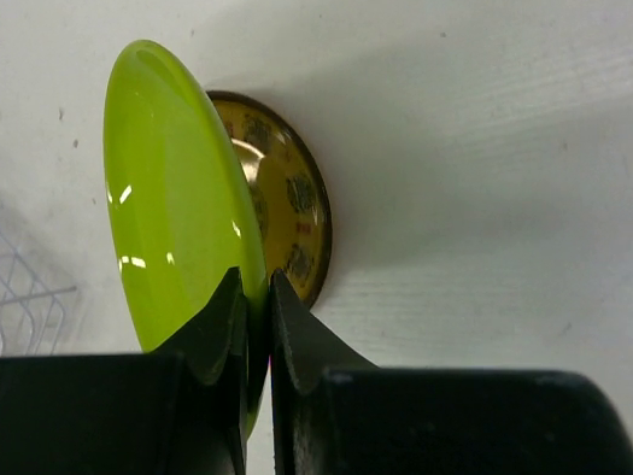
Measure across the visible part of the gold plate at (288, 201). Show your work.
True span ≈ 11.0 cm
Opposite edges: (254, 101), (318, 295)
Span in the image = sqrt((318 - 254)^2 + (295 - 101)^2) = 204 px
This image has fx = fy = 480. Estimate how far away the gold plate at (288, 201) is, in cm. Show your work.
Distance from the camera = focal length * true span / span in the image = 480 * 11.0 / 204 = 25.9 cm
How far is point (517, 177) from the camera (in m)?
0.203
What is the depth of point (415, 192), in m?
0.227
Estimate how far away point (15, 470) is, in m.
0.030
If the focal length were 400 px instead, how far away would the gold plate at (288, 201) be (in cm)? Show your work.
Distance from the camera = focal length * true span / span in the image = 400 * 11.0 / 204 = 21.6 cm
